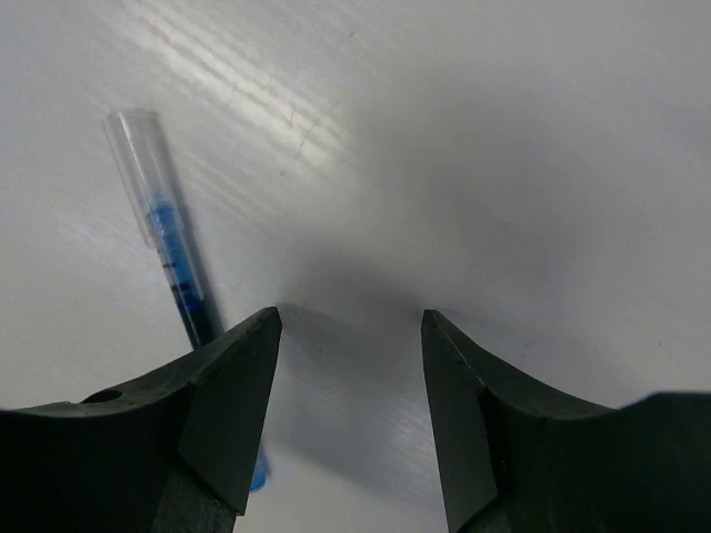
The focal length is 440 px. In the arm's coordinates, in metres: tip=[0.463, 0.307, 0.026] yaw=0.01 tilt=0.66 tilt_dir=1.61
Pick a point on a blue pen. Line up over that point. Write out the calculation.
Blue pen: at (131, 130)
Going straight down, the gripper lands at: (349, 315)
Error right in the image ≈ -0.069 m
Error up in the image ≈ 0.063 m
Image right, in the arm's axes = (cos(yaw), sin(yaw)) = (cos(0.01), sin(0.01)) = (1.000, 0.010)
Image up, in the arm's axes = (-sin(yaw), cos(yaw)) = (-0.010, 1.000)
Move = error right * image right + error up * image up = -0.069 * (1.000, 0.010) + 0.063 * (-0.010, 1.000) = (-0.070, 0.062) m
Target = tip + move = (0.463, 0.307) + (-0.070, 0.062) = (0.393, 0.369) m
Distance to move = sqrt((-0.070)^2 + 0.062^2) = 0.094 m
Lined up before the move (within 0.02 m)? 0.094 >= 0.02, so no
